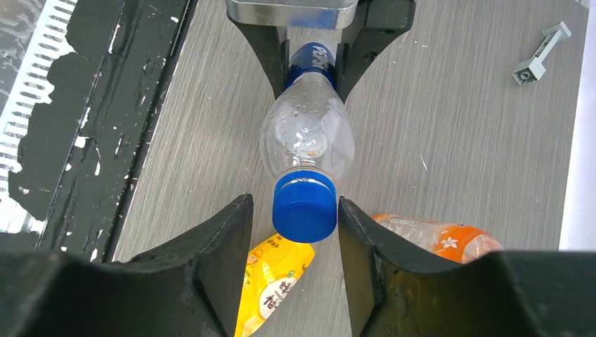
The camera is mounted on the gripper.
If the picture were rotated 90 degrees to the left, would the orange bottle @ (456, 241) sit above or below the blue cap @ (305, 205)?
above
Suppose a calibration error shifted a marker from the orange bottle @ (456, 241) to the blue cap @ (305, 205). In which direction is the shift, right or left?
left
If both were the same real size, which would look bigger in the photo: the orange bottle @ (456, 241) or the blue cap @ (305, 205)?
the blue cap
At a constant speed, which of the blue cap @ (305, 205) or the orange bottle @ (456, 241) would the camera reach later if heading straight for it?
the orange bottle
